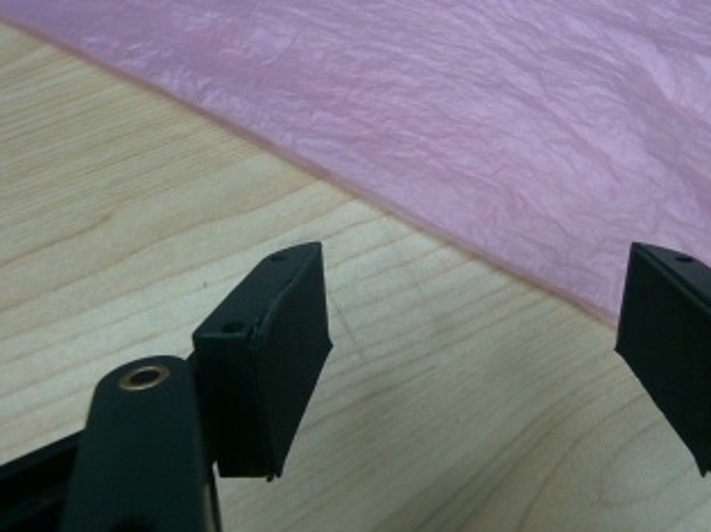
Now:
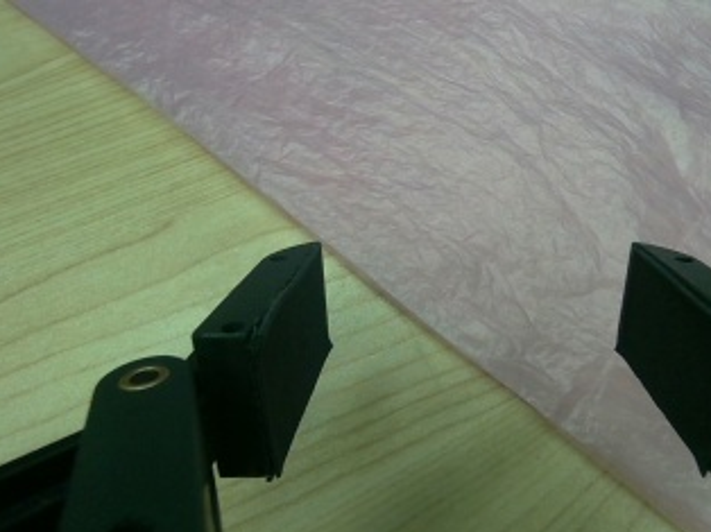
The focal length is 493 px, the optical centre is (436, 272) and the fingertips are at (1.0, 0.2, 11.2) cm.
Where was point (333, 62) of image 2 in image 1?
[339, 40]
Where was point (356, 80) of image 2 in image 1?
[364, 53]
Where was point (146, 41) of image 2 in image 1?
[157, 40]
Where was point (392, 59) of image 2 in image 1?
[393, 32]
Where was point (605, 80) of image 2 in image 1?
[586, 29]
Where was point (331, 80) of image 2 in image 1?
[340, 56]
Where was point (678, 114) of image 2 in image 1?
[655, 49]
